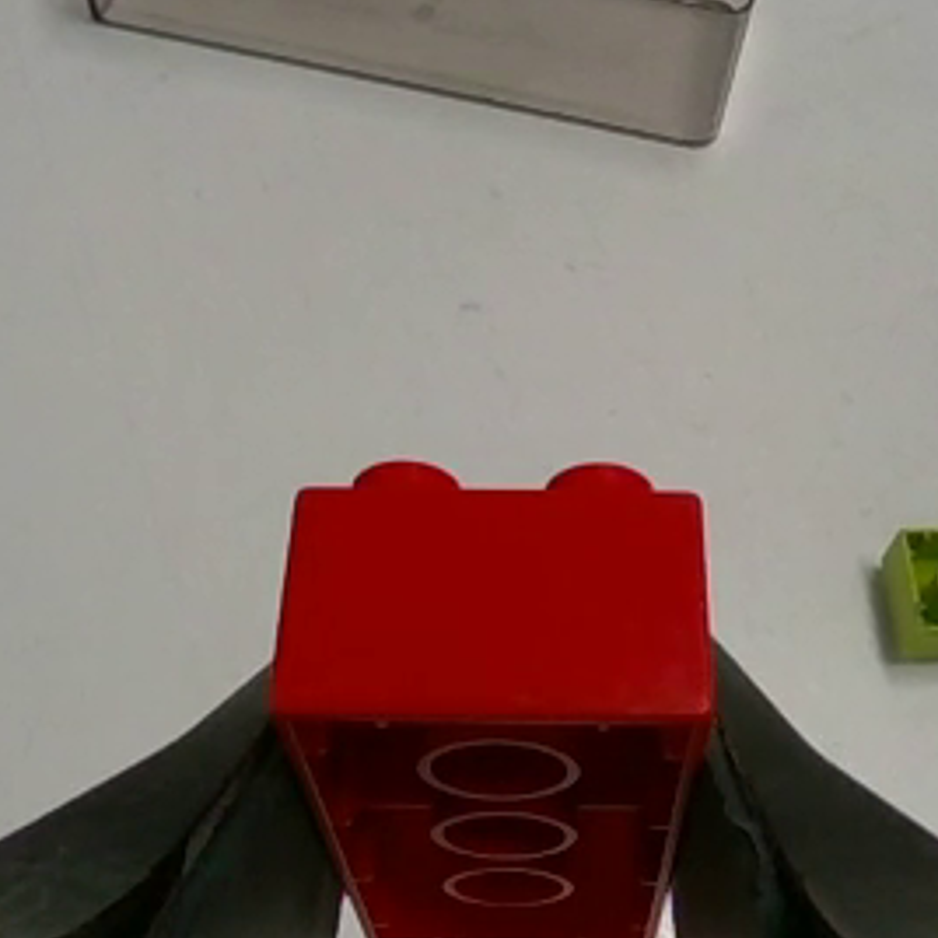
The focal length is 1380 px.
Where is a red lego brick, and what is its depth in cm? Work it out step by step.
Pixel: (488, 649)
Opposite edges: (274, 703), (712, 703)
Size in pixels = 712 - 274 = 438 px
Real size ≈ 3.2 cm
Distance from the camera = focal length * real size / size in pixels = 1380 * 3.2 / 438 = 10.1 cm
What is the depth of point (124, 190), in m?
0.448
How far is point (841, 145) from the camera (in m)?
0.487
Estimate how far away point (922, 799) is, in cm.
37.1
